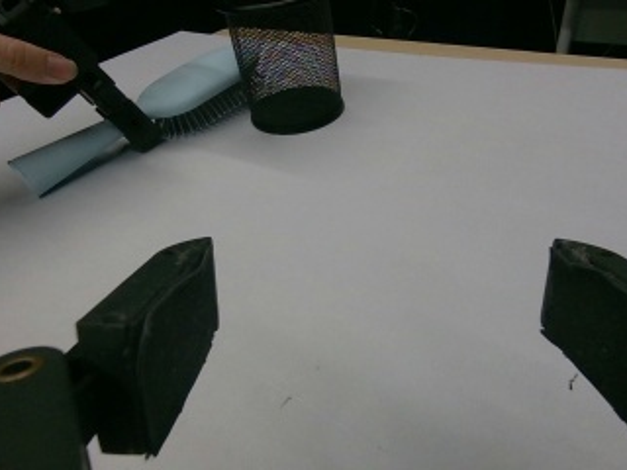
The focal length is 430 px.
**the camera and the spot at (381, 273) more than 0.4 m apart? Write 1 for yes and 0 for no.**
0

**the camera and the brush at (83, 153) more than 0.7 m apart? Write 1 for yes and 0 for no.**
0

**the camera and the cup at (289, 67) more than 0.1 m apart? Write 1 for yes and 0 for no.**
1

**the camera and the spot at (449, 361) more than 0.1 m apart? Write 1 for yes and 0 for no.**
1

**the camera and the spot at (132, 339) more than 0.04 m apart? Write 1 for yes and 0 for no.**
1

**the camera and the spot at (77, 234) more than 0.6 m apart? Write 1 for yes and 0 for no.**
0

